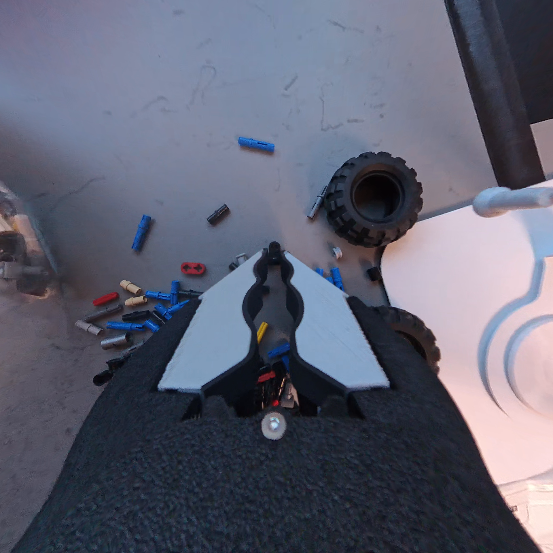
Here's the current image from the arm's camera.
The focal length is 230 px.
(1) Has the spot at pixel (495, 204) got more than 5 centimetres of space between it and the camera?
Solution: yep
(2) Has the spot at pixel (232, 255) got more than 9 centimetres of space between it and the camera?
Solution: yep
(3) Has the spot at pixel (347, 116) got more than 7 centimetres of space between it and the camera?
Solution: yep
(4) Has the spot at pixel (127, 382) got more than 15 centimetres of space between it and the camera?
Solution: nope
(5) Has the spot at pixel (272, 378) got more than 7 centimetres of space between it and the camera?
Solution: yep
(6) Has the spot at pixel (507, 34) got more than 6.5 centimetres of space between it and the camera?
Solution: yep
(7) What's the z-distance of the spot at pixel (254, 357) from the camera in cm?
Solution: ~7.2 centimetres
